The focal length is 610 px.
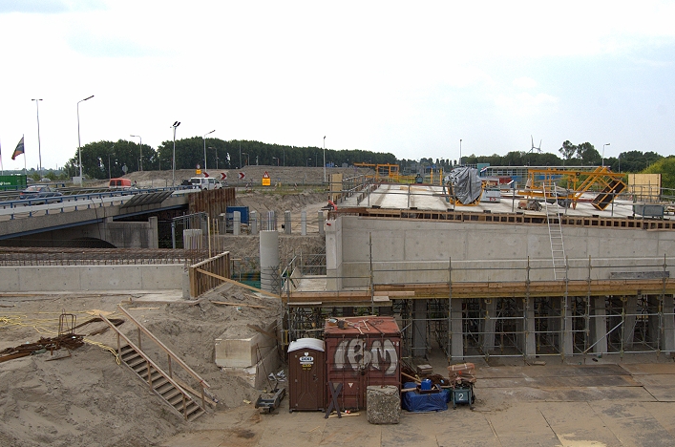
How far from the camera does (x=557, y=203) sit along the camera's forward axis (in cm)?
2991

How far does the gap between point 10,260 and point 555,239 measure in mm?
22627

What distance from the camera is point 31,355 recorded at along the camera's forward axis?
15506 millimetres

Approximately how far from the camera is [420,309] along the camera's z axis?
24.0 metres

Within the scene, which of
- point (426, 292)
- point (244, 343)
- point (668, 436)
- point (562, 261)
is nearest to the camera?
point (668, 436)

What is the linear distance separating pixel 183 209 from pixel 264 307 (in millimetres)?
31712

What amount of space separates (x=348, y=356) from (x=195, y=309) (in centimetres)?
635

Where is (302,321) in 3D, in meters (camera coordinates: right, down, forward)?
(-1.23, 3.45, 21.32)

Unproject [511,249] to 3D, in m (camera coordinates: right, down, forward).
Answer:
(7.74, 1.18, 26.84)

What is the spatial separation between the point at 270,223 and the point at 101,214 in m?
10.7

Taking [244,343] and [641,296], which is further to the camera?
[641,296]

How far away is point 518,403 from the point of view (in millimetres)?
18016

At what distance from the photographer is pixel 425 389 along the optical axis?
58.0 feet

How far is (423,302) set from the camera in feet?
78.9

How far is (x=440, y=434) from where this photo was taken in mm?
15727

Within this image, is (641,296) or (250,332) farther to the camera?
(641,296)

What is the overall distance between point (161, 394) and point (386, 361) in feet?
20.3

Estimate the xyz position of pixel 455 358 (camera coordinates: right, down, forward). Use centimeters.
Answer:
(450, 514, 2276)

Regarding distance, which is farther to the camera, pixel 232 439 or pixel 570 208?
pixel 570 208

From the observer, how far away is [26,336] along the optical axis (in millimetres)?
17713

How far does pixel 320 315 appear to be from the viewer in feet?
71.3

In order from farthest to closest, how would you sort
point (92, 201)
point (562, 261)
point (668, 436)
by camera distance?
point (92, 201), point (562, 261), point (668, 436)

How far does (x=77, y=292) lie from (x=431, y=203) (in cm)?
1777
